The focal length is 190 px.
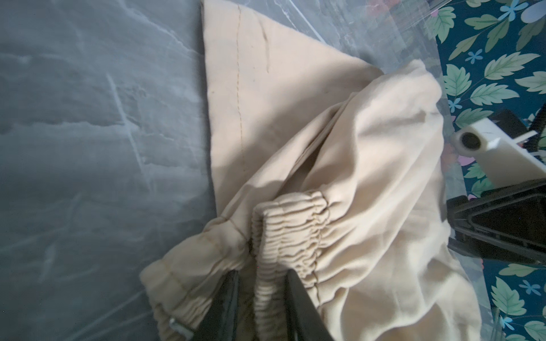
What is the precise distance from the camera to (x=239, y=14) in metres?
0.119

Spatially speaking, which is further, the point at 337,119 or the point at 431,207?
the point at 431,207

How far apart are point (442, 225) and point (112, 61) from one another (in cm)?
29.5

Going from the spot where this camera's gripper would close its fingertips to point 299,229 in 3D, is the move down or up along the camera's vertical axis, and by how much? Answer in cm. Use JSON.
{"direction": "up", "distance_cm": 2.7}

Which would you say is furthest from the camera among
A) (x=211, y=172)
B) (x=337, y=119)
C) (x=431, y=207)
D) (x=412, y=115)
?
(x=431, y=207)

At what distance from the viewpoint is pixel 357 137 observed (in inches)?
4.63

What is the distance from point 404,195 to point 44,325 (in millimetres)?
190

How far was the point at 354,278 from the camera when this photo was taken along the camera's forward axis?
0.107 m

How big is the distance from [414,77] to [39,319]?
259mm

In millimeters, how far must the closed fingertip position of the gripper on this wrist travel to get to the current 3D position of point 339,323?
54

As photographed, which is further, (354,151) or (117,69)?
(354,151)

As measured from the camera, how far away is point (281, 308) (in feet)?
0.261

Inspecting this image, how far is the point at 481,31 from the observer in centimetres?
44.9

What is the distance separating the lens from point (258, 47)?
12.3 cm

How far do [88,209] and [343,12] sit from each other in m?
0.270

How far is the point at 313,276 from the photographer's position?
0.304 feet

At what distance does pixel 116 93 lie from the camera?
0.266ft

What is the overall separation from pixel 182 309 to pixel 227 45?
0.126 meters

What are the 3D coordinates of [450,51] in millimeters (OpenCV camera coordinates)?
(486, -292, 492)

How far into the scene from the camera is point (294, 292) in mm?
75

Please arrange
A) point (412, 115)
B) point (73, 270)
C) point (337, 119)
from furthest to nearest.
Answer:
point (412, 115)
point (337, 119)
point (73, 270)

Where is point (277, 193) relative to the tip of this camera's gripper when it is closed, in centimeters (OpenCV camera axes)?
(0.9, -4.0, 1.3)

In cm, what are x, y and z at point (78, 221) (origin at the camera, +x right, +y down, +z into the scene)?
(-6.8, 1.7, 7.0)

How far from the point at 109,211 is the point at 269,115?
0.092m

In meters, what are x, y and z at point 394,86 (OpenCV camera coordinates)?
(0.101, -0.062, 0.146)

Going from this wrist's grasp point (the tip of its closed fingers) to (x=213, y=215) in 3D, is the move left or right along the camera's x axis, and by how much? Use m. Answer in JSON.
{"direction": "left", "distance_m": 0.024}

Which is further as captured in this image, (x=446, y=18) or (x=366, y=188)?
(x=446, y=18)
